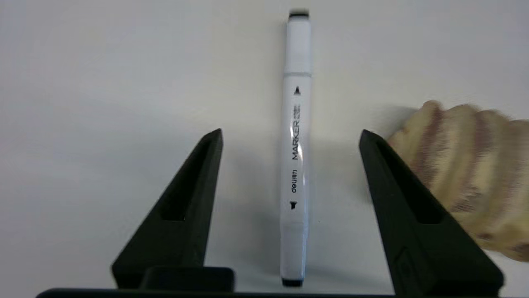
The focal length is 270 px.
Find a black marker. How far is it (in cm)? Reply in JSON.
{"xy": [295, 149], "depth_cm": 15.1}
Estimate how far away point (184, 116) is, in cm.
16.8
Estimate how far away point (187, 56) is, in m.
0.174
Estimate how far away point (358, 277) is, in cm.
14.6
